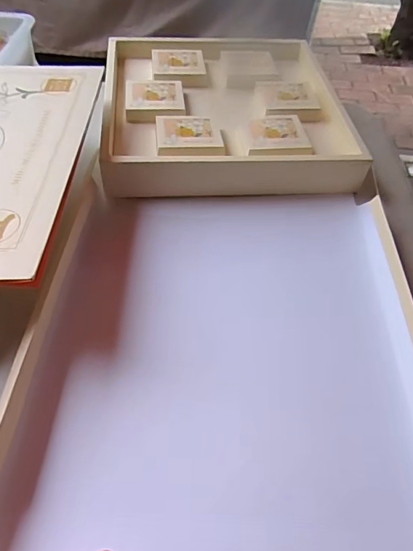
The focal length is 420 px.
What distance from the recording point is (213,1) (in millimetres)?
1967

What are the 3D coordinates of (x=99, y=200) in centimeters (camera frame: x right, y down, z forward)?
(-13.9, -9.8, 54.8)

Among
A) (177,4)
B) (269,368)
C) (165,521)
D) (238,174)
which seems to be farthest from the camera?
(177,4)

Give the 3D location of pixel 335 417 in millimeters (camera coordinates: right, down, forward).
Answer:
(131, 144, 426)

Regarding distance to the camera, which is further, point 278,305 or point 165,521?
point 278,305

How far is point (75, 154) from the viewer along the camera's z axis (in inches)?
17.04

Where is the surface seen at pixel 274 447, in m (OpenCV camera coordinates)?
(0.071, 0.179, 0.437)

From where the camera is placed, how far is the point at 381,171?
1.988 ft

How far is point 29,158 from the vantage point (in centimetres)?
43.2

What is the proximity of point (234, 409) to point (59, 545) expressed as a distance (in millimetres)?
201

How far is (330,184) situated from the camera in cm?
58.1

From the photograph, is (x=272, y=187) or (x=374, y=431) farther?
(x=272, y=187)

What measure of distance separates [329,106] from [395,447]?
1.631ft

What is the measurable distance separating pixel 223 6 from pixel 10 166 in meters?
1.942

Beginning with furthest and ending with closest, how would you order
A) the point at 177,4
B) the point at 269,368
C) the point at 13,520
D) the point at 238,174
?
1. the point at 177,4
2. the point at 238,174
3. the point at 269,368
4. the point at 13,520

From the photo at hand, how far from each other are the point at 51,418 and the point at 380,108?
2413 millimetres

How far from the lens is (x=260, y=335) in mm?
486

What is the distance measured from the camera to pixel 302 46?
75.4 cm

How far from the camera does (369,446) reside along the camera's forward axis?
0.400 m

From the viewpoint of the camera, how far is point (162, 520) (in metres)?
0.401

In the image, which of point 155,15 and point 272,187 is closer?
point 272,187

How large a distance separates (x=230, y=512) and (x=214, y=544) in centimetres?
3.1

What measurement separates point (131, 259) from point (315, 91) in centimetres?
41.0
